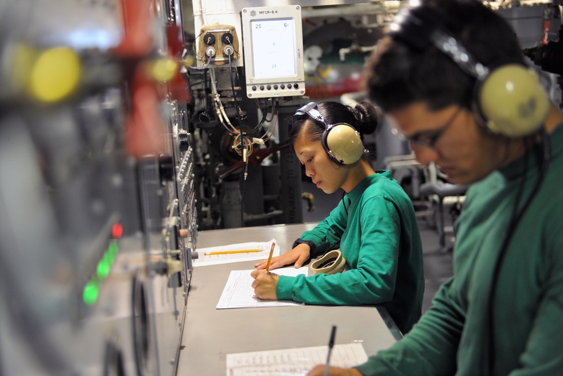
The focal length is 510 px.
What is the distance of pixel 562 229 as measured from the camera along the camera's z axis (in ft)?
2.18

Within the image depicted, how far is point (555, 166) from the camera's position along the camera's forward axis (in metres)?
0.72

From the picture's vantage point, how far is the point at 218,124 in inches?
111

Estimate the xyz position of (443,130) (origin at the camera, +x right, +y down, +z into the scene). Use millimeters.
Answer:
(229, -82, 724)

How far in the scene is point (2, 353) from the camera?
1.13 ft

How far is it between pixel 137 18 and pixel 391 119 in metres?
0.41

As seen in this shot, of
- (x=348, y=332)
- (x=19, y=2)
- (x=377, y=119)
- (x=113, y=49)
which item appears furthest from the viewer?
(x=377, y=119)

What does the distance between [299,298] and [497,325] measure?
690mm

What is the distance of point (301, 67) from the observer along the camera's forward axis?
2393mm

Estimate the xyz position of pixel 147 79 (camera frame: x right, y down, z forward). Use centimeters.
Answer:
(-21, -17, 81)

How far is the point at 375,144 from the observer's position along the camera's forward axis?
6.06 metres

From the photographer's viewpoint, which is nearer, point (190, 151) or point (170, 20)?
point (170, 20)

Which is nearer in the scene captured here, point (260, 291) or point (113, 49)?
point (113, 49)

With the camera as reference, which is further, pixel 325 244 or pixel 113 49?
pixel 325 244

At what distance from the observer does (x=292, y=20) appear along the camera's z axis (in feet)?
7.74

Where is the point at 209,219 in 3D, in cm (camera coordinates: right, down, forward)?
(-45, 20, 318)

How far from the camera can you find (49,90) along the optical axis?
16.0 inches

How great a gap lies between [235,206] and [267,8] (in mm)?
1142

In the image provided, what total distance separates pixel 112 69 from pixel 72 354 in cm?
32

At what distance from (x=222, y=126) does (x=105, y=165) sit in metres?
2.27

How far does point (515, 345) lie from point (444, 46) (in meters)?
0.44

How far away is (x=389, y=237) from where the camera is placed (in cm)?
137

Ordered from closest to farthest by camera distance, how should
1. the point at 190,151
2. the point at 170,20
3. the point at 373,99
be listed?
the point at 373,99 < the point at 170,20 < the point at 190,151
